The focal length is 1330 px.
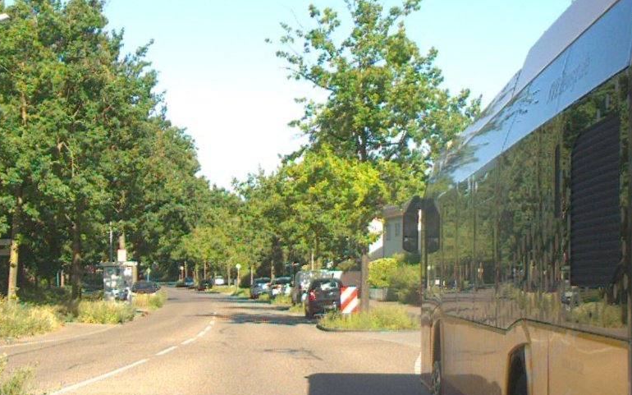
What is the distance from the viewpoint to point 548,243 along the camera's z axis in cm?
779

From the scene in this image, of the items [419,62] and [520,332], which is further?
[419,62]

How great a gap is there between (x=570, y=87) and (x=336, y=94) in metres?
31.8

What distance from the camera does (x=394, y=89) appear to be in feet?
142

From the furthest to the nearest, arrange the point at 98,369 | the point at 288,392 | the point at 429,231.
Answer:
the point at 98,369 > the point at 288,392 > the point at 429,231

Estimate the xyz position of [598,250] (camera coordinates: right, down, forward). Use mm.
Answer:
(1352, 245, 6420)

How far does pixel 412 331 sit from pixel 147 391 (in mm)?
18636

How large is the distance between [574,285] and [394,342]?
24926mm

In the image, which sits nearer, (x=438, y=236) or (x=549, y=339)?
(x=549, y=339)

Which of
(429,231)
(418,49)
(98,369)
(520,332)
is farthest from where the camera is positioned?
(418,49)

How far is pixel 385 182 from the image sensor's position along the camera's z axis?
41.9 meters

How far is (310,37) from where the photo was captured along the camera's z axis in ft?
139

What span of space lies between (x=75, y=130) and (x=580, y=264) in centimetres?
3888

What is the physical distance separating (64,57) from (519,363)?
35.4 m

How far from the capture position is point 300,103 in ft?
137

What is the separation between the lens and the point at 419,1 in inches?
1676

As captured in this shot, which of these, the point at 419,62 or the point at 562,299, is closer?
the point at 562,299

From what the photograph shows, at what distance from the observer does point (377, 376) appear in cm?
2150

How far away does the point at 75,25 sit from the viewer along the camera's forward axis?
4192 centimetres

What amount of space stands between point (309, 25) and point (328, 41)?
86 centimetres

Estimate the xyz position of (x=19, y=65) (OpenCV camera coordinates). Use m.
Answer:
(-9.88, -4.20, 44.02)

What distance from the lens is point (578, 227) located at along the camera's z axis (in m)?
6.89

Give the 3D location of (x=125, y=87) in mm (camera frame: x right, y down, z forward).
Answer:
(-6303, -3460, 43887)
